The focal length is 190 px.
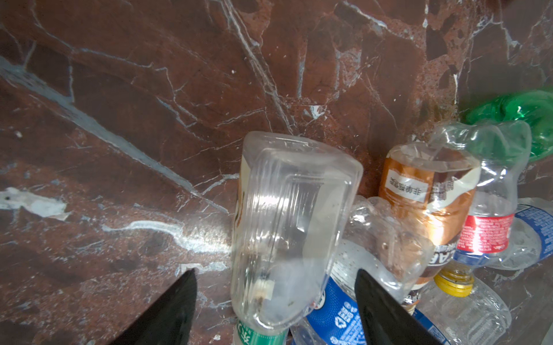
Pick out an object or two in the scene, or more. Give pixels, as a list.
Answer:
- clear green-capped bottle [287,223]

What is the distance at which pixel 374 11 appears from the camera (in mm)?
147

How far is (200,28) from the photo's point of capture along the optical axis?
11.6 centimetres

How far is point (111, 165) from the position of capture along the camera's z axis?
0.12 meters

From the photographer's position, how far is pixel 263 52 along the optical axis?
0.424 feet

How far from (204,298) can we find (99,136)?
13.0 cm

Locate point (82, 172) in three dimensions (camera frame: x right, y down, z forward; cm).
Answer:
(-11.3, 0.1, 11.3)

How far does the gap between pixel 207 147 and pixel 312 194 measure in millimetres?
80

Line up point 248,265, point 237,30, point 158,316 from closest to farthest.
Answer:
point 158,316
point 248,265
point 237,30

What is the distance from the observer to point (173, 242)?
138 millimetres

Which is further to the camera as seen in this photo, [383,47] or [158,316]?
[383,47]

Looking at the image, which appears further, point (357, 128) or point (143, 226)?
point (357, 128)

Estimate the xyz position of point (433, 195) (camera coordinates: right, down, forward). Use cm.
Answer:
(10.2, 1.4, 12.5)

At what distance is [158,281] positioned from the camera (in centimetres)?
14.0

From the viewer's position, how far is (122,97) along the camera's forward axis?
111 millimetres

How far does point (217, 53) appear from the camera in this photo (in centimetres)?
12.1

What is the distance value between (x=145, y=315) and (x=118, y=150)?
3.58 inches

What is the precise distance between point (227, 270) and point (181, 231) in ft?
0.16
